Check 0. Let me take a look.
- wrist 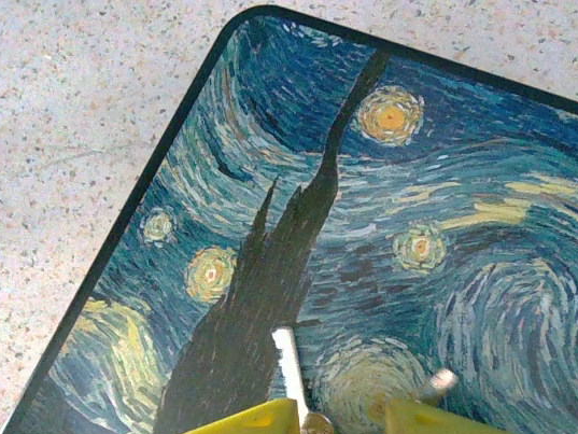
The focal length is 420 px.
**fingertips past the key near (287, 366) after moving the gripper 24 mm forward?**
yes

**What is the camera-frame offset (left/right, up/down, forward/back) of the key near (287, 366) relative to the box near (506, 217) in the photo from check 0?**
53 mm left, 37 mm down, 2 mm forward

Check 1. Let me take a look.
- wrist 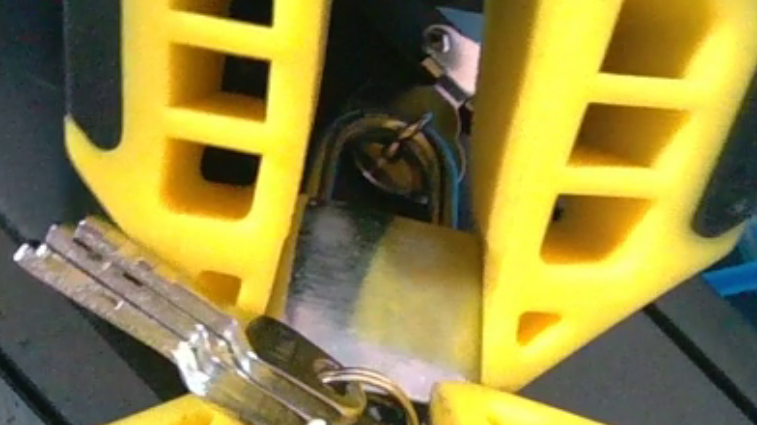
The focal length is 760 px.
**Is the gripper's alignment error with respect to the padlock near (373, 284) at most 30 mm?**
yes

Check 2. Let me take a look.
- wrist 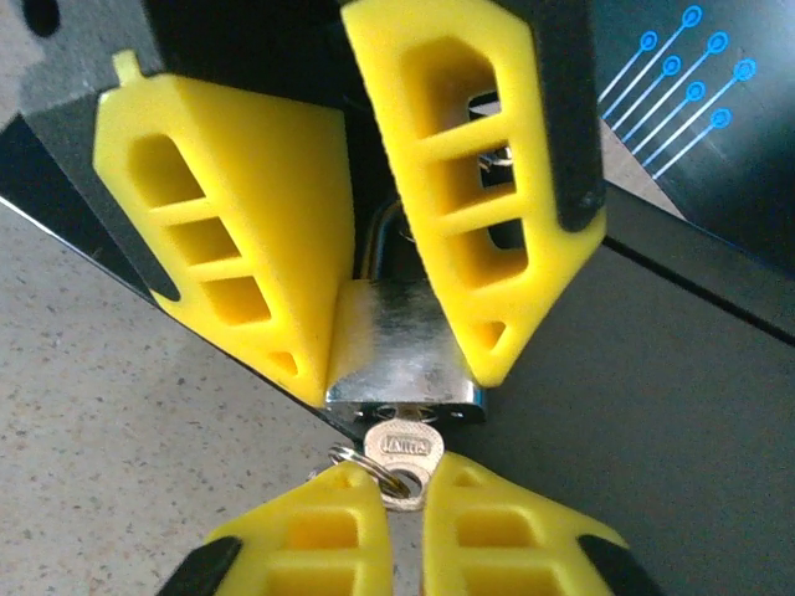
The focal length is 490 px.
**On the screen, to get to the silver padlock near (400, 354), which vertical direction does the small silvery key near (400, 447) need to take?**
up

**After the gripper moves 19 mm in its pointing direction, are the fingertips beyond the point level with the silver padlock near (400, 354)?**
yes

